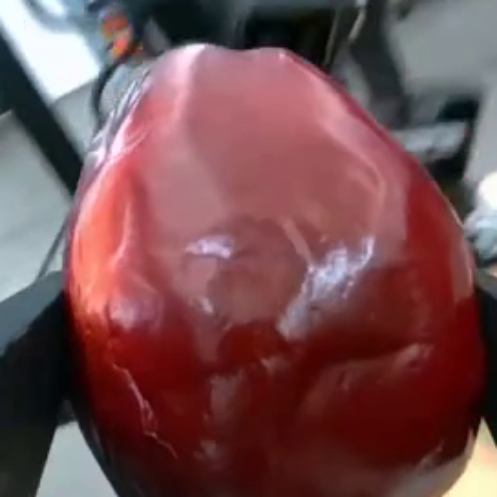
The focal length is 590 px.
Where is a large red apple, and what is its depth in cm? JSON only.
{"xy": [280, 360], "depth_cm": 7.4}
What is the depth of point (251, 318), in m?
0.074
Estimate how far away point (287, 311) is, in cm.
7.5
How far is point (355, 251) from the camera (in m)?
0.078
